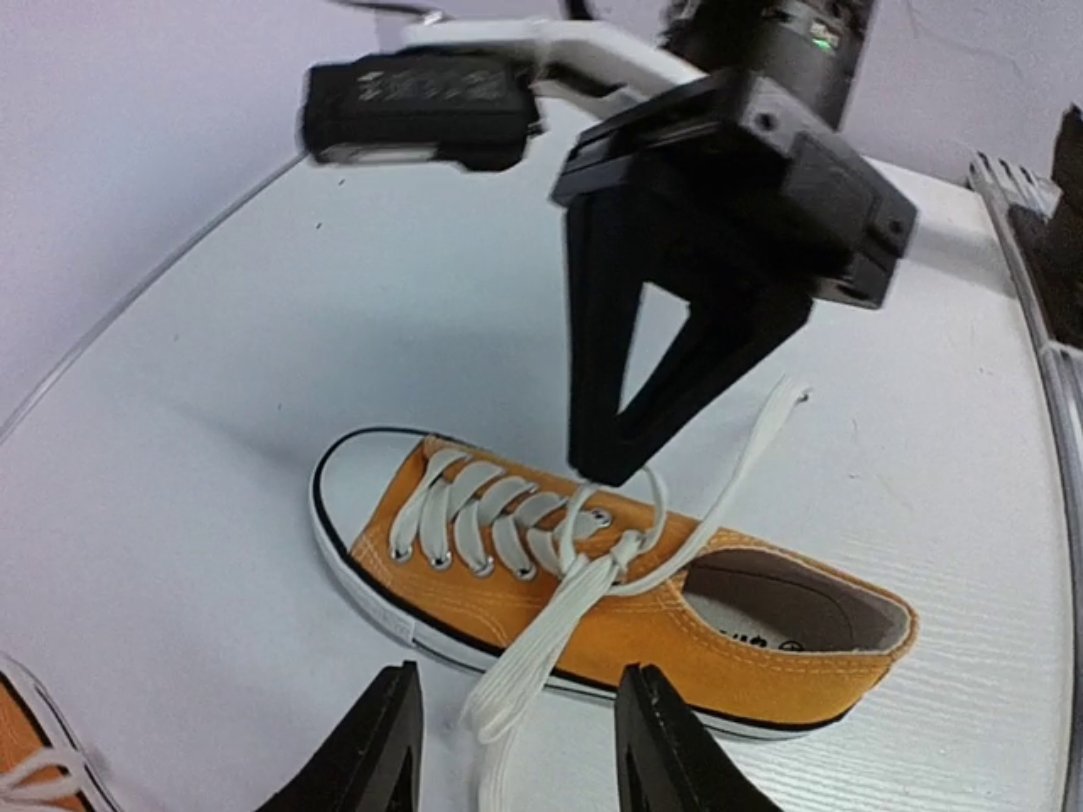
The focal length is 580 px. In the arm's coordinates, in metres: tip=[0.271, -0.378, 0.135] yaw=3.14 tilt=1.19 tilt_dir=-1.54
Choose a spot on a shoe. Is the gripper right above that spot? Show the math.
Shoe: at (508, 584)
Going straight down, the gripper lands at: (561, 764)
Error right in the image ≈ -0.016 m
Error up in the image ≈ 0.062 m
Image right, in the arm's axes = (cos(yaw), sin(yaw)) = (cos(3.14), sin(3.14)) = (-1.000, 0.002)
Image up, in the arm's axes = (-sin(yaw), cos(yaw)) = (-0.002, -1.000)
Move = error right · image right + error up · image up = -0.016 · (-1.000, 0.002) + 0.062 · (-0.002, -1.000) = (0.016, -0.062) m
Goal = tip + move = (0.271, -0.378) + (0.016, -0.062) = (0.287, -0.440) m
Distance to move = √(0.016² + (-0.062)²) = 0.064 m
Lined up (within 0.02 m)? 0.064 ≥ 0.02, so no
